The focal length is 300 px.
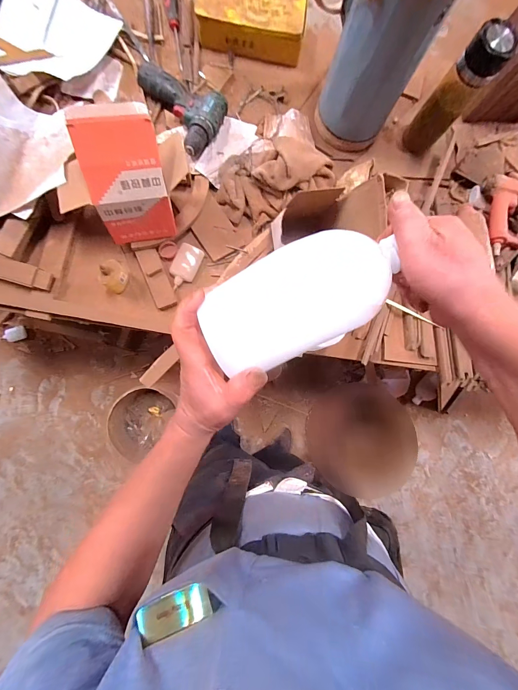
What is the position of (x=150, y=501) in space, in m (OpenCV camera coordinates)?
(-0.112, 0.162, 0.307)

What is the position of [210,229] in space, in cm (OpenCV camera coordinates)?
(-10.4, -24.6, 65.0)

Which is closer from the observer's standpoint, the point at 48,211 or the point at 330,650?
the point at 330,650

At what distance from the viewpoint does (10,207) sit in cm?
53.4

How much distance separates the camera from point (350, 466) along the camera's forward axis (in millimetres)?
1314

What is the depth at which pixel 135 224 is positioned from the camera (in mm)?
563

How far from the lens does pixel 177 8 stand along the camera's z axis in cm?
67.8

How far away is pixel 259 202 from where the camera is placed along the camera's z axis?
25.36 inches

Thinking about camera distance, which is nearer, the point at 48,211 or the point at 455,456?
the point at 48,211

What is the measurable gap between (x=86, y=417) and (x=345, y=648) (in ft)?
4.241

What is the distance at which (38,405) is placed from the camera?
1.188 m

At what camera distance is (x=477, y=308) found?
0.232 m

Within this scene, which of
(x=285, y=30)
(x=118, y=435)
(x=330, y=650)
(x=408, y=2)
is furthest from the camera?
(x=118, y=435)

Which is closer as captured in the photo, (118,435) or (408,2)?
(408,2)

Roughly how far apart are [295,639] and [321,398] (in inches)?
45.27

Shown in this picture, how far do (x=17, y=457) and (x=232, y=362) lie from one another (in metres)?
1.328

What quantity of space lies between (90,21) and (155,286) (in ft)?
1.838

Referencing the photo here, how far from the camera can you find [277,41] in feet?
2.193

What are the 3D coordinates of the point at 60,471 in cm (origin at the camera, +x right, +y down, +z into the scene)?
(-77.4, 49.5, 116.5)

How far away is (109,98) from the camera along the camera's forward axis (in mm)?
653

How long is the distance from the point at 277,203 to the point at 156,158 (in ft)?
0.866

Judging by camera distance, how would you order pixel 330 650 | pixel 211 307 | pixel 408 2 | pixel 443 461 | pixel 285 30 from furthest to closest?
pixel 443 461
pixel 285 30
pixel 408 2
pixel 211 307
pixel 330 650

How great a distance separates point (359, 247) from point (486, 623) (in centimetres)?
186.2
